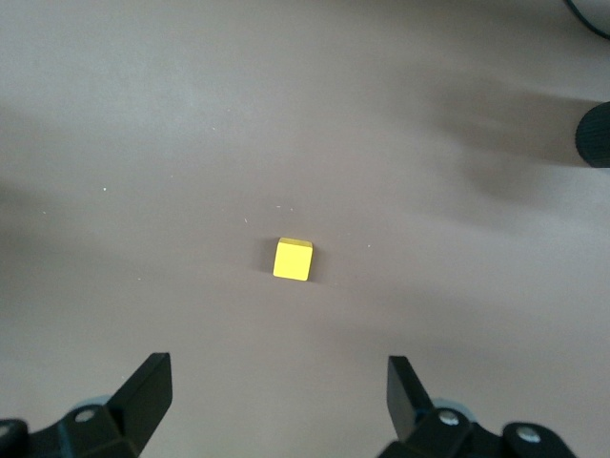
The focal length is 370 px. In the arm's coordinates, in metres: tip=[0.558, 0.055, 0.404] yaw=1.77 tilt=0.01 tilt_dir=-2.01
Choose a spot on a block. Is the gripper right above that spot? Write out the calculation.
Block: at (293, 260)
Where the gripper would land: (300, 244)
Error right in the image ≈ -0.009 m
Error up in the image ≈ -0.021 m
Image right, in the arm's axes = (cos(yaw), sin(yaw)) = (cos(1.77), sin(1.77)) = (-0.198, 0.980)
Image up, in the arm's axes = (-sin(yaw), cos(yaw)) = (-0.980, -0.198)
Move = error right × image right + error up × image up = -0.009 × (-0.198, 0.980) + (-0.021) × (-0.980, -0.198) = (0.022, -0.005) m
Goal = tip + move = (0.558, 0.055) + (0.022, -0.005) = (0.580, 0.050) m
Distance to move = √(0.022² + (-0.005)²) = 0.023 m
Lined up (within 0.02 m)? 0.023 ≥ 0.02, so no
